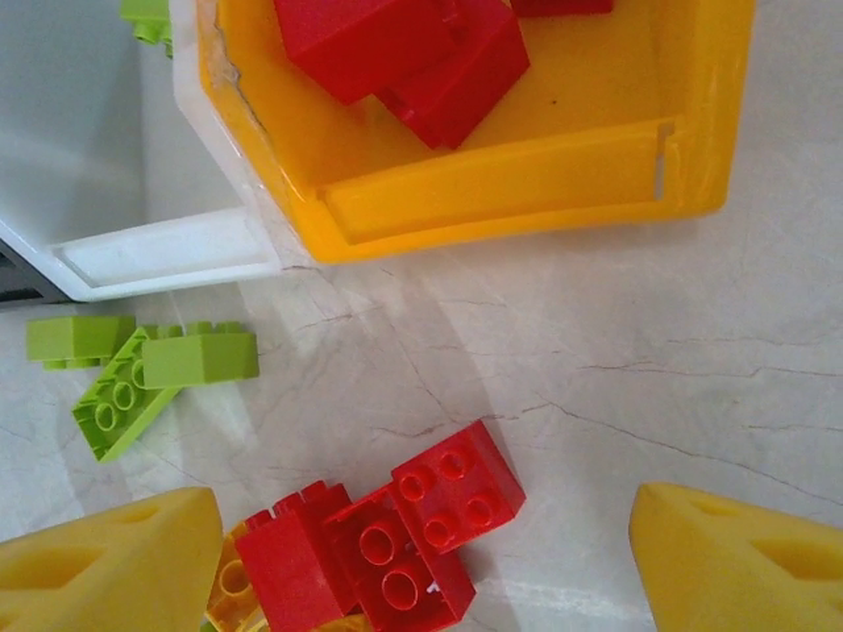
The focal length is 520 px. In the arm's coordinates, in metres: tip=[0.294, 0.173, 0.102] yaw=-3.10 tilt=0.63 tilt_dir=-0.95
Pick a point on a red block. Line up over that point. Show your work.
Red block: pixel (461, 490)
Where the gripper would land: (520, 432)
Error right in the image ≈ -0.016 m
Error up in the image ≈ -0.016 m
Image right, in the arm's axes = (cos(yaw), sin(yaw)) = (cos(-3.10), sin(-3.10)) = (-0.999, -0.042)
Image up, in the arm's axes = (-sin(yaw), cos(yaw)) = (0.042, -0.999)
Move = error right × image right + error up × image up = -0.016 × (-0.999, -0.042) + (-0.016) × (0.042, -0.999) = (0.015, 0.017) m
New position = tip + move = (0.294, 0.173) + (0.015, 0.017) = (0.309, 0.190) m
Distance to move = √(0.015² + 0.017²) = 0.023 m
Lined up to begin with (within 0.02 m)? 0.023 ≥ 0.02, so no
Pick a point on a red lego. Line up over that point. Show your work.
Red lego: pixel (356, 46)
Where the gripper would land: (520, 432)
Error right in the image ≈ -0.029 m
Error up in the image ≈ 0.108 m
Image right, in the arm's axes = (cos(yaw), sin(yaw)) = (cos(-3.10), sin(-3.10)) = (-0.999, -0.042)
Image up, in the arm's axes = (-sin(yaw), cos(yaw)) = (0.042, -0.999)
Move = error right × image right + error up × image up = -0.029 × (-0.999, -0.042) + 0.108 × (0.042, -0.999) = (0.034, -0.107) m
New position = tip + move = (0.294, 0.173) + (0.034, -0.107) = (0.328, 0.066) m
Distance to move = √(0.034² + (-0.107)²) = 0.112 m
Lined up to begin with (within 0.02 m)? 0.112 ≥ 0.02, so no
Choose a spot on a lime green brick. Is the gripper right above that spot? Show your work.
Lime green brick: pixel (215, 354)
Where the gripper would land: (520, 432)
Error right in the image ≈ -0.112 m
Error up in the image ≈ 0.028 m
Image right, in the arm's axes = (cos(yaw), sin(yaw)) = (cos(-3.10), sin(-3.10)) = (-0.999, -0.042)
Image up, in the arm's axes = (-sin(yaw), cos(yaw)) = (0.042, -0.999)
Move = error right × image right + error up × image up = -0.112 × (-0.999, -0.042) + 0.028 × (0.042, -0.999) = (0.113, -0.023) m
New position = tip + move = (0.294, 0.173) + (0.113, -0.023) = (0.407, 0.150) m
Distance to move = √(0.113² + (-0.023)²) = 0.115 m
Lined up (within 0.02 m)? 0.115 ≥ 0.02, so no
